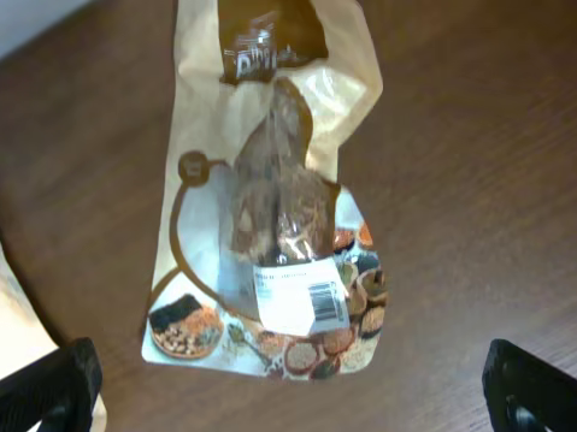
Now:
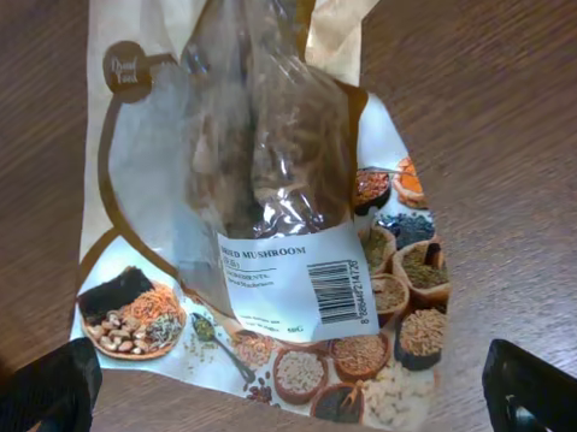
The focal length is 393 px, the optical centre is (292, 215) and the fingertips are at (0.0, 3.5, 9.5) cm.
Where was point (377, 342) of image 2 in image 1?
[349, 332]
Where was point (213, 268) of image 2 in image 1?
[245, 291]
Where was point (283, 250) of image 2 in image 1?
[293, 274]
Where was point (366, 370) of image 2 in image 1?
[342, 347]
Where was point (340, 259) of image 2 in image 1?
[326, 280]
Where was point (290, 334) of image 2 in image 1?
[296, 330]
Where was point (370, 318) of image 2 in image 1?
[344, 317]
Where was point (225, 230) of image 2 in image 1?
[259, 262]
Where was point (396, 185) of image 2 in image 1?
[358, 237]
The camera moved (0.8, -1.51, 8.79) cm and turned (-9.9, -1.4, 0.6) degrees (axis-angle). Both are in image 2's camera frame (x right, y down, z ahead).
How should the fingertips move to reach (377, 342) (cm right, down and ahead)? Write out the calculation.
Match in image 1: (349, 332)
Lens distortion: small
Corrected for the turn = (349, 332) rotated by (9.9, 1.4, -0.6) degrees = (358, 261)
Disparity in y = 261 - 342 = -81 px
Pixels from centre = 261 - 215 = 46 px
Depth = (focal length * move down - pixels from centre * move ahead) / disparity = (393 * (-1.51) - 46 * 8.79) / (-81) = (-593.43 - 404.34) / (-81) = -997.77 / (-81) = 12.3 cm
Right of the camera = (x - centre x) * depth / focal length = (377 - 292) * 12.3 / 393 = 2.7 cm
Down from the camera = (y - centre y) * depth / focal length = (342 - 215) * 12.3 / 393 = 4.0 cm
Offset = (right, down, depth) - fingertips = (2.7, 4.0, 12.3) - (0.0, 3.5, 9.5) = (2.7, 0.5, 2.8) cm
Between the fingers? no
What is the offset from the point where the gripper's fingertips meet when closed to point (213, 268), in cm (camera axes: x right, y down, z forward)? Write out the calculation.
Match in image 1: (245, 291)
Lens distortion: small
Corrected for the turn = (245, 291) rotated by (9.9, 1.4, -0.6) degrees = (256, 222)
Disparity in y = 222 - 268 = -46 px
Pixels from centre = 222 - 215 = 7 px
Depth = (focal length * move down - pixels from centre * move ahead) / disparity = (393 * (-1.51) - 7 * 8.79) / (-46) = (-593.43 - 61.53) / (-46) = -654.96 / (-46) = 14.2 cm
Right of the camera = (x - centre x) * depth / focal length = (213 - 292) * 14.2 / 393 = -2.9 cm
Down from the camera = (y - centre y) * depth / focal length = (268 - 215) * 14.2 / 393 = 1.9 cm
Offset = (right, down, depth) - fingertips = (-2.9, 1.9, 14.2) - (0.0, 3.5, 9.5) = (-2.9, -1.6, 4.7) cm
Between the fingers? no
